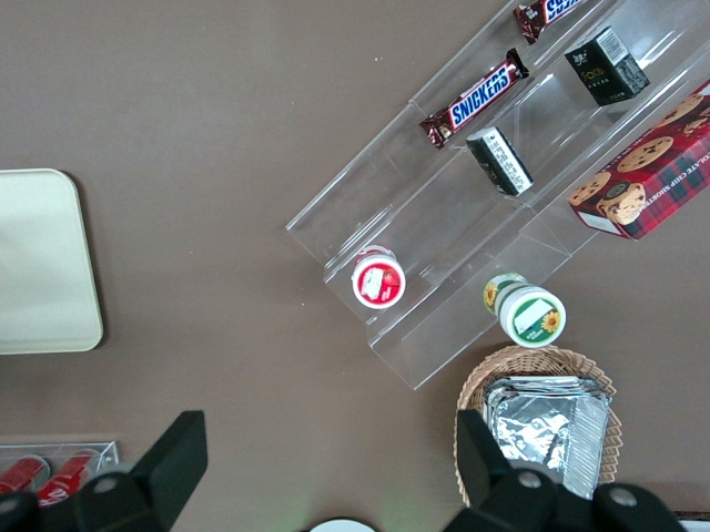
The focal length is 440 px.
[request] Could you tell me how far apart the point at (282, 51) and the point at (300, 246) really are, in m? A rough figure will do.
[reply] My estimate is 0.25 metres.
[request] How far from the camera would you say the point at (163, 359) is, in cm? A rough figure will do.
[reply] Looks like 64 centimetres.
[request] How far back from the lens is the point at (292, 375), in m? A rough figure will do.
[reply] 0.65 metres or so.
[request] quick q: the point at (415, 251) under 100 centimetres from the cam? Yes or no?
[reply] Yes.
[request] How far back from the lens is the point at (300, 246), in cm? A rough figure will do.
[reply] 60 centimetres.
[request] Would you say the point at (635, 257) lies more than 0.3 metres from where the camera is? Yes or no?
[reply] Yes.
